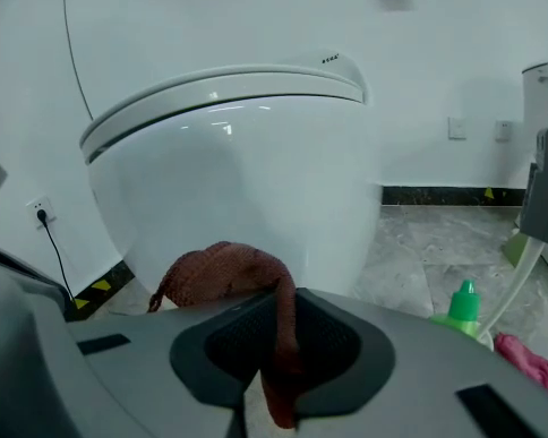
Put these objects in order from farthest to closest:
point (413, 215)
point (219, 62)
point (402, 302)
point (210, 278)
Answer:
point (219, 62), point (413, 215), point (402, 302), point (210, 278)

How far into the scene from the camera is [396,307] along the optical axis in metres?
0.317

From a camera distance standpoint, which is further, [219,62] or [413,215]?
[219,62]

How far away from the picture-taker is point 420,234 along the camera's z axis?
18.85 inches

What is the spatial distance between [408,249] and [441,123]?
1.735ft

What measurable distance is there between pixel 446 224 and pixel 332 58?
701mm

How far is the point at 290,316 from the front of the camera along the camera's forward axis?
101 millimetres

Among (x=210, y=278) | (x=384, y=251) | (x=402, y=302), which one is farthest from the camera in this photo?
(x=384, y=251)

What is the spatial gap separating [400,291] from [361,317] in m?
0.416

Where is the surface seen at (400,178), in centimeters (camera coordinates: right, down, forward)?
(55.3, -17.3, 61.7)

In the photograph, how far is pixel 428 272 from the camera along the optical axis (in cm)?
35.5

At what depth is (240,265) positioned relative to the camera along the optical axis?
105 millimetres

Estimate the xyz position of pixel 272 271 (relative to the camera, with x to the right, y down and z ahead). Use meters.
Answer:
(-0.001, 0.032, 0.104)

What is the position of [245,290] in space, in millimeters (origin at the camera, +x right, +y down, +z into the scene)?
(-19, 46, 106)

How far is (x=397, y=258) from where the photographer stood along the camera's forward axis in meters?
0.432

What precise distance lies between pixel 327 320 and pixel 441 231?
69.0cm

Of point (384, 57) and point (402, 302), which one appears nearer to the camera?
point (402, 302)

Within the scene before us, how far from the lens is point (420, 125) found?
0.475 meters

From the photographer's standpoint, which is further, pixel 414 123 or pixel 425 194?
pixel 425 194

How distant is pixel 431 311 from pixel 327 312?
41.8cm

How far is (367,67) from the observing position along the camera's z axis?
463mm

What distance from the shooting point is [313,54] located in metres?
0.336
